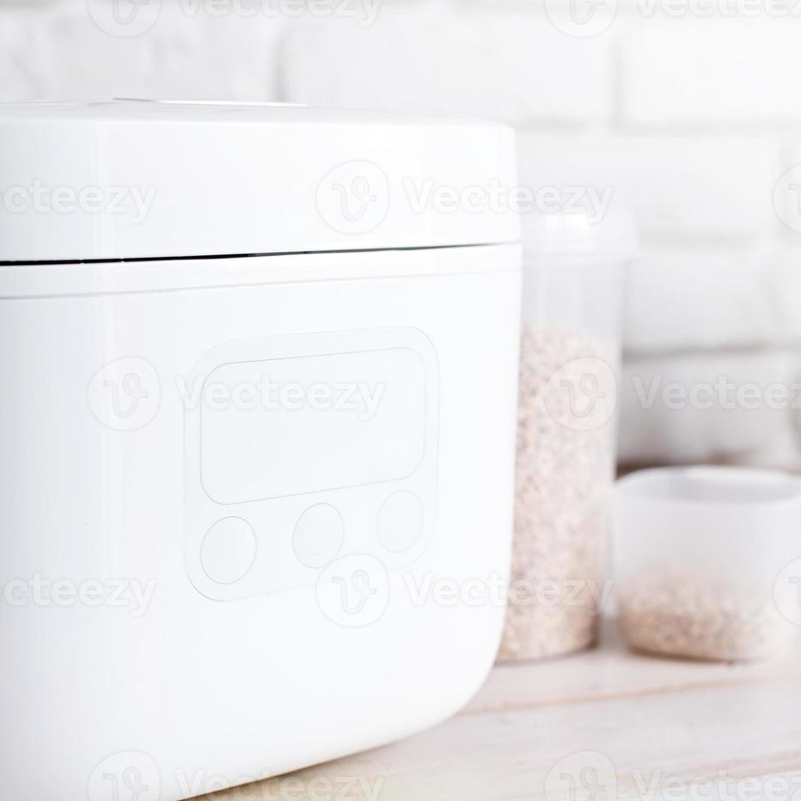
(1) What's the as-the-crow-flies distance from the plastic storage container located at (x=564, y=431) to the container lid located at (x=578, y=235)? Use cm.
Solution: 10.1
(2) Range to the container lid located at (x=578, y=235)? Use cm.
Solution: 99.1
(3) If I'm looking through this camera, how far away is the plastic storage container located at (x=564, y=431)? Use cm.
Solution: 98.2
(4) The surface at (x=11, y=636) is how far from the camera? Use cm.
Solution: 78.3
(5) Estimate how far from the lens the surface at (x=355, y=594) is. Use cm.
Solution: 84.5
